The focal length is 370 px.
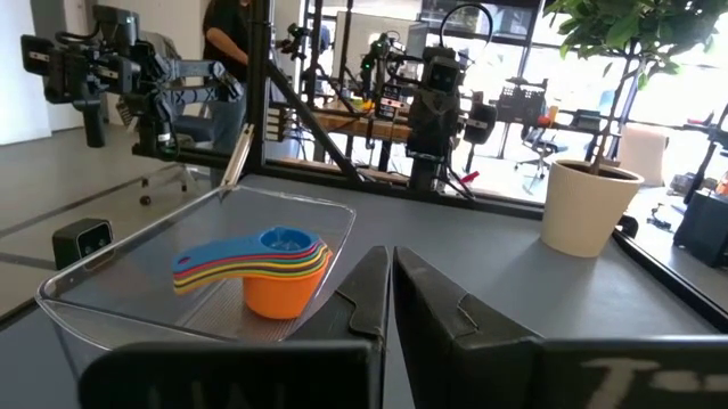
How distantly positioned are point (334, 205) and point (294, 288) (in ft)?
1.004

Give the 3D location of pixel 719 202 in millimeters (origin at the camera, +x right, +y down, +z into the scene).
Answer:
(2787, -18, 2887)

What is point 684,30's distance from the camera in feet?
1.723

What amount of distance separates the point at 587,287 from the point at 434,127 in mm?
360

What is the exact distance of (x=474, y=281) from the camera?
0.519 metres

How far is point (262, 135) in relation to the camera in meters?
0.781

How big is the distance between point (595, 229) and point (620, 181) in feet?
0.293

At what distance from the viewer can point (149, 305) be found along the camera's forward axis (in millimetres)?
370

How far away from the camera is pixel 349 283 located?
7.9cm

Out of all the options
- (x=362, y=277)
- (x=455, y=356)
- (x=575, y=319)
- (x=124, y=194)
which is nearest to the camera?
(x=455, y=356)

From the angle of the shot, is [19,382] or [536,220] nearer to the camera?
[19,382]

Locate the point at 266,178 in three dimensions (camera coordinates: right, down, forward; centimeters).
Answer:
(-21.2, -5.7, 80.0)

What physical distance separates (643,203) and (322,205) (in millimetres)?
4164

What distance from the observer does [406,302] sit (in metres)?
0.087

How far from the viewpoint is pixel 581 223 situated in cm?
62.9

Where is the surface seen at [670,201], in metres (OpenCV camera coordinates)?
(3.028, -0.034, 3.631)

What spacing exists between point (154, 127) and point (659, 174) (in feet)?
14.689

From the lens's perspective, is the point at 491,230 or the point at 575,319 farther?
the point at 491,230

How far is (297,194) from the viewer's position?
2.393 ft

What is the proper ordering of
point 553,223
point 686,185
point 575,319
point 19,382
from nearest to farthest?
1. point 19,382
2. point 575,319
3. point 553,223
4. point 686,185

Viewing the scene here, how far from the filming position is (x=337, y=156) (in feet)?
2.683

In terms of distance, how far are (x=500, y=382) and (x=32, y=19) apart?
4.343 m

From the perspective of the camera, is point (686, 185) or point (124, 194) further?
point (686, 185)
